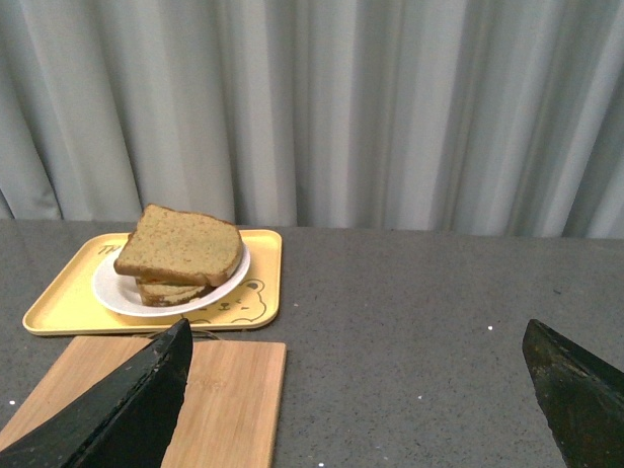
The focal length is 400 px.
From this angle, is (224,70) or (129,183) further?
(129,183)

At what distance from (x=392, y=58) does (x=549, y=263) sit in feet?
1.303

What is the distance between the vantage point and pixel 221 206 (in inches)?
27.77

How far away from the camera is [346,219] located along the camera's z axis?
71.6 cm

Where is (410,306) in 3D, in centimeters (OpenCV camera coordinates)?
(12.8, 9.4, 52.2)

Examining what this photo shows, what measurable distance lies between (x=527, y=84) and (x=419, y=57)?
159mm

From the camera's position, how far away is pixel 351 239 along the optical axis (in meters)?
0.678

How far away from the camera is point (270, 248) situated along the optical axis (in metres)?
0.643

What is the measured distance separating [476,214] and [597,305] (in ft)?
0.801

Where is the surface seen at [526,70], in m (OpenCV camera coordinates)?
(0.306, -0.234, 0.571)

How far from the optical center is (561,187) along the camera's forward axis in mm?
653

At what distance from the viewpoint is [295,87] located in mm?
638

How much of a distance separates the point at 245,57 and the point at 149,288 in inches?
13.86

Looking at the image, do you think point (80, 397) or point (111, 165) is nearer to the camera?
point (80, 397)

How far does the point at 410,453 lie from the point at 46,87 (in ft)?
2.230

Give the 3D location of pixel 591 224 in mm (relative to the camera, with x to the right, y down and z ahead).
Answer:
(488, -17, 694)

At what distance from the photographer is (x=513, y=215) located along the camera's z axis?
0.710m

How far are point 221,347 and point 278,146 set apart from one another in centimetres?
34.4

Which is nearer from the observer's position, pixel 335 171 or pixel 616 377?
pixel 616 377

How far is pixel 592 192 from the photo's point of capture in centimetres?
67.7

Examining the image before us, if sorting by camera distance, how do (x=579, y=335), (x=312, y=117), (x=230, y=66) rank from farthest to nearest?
(x=312, y=117), (x=230, y=66), (x=579, y=335)

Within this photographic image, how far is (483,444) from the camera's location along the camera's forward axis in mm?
356

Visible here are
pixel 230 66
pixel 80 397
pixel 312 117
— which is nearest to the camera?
pixel 80 397
